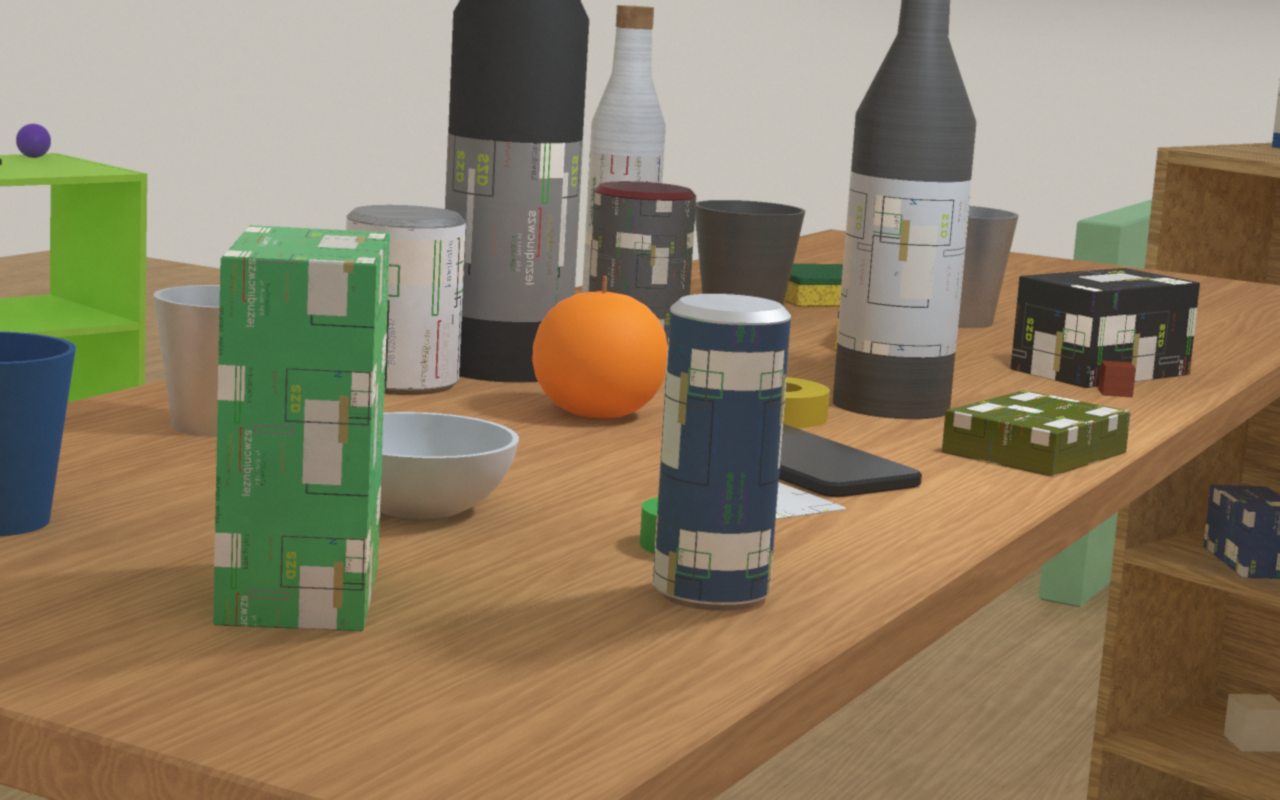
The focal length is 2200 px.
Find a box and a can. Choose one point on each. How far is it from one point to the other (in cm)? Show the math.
Box: at (300, 427), depth ≈ 89.2 cm
Can: at (721, 450), depth ≈ 95.1 cm
Offset in the image plane ≈ 17.3 cm
Depth offset = 95.1 − 89.2 = 5.9 cm
Straight-line distance = √(offset in the image plane² + depth offset²) = √(17.3² + 5.9²) = 18.3 cm
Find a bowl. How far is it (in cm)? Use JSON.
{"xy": [441, 475], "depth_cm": 105.8}
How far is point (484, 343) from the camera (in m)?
1.42
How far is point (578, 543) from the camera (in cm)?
106.2
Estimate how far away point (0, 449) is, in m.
1.00
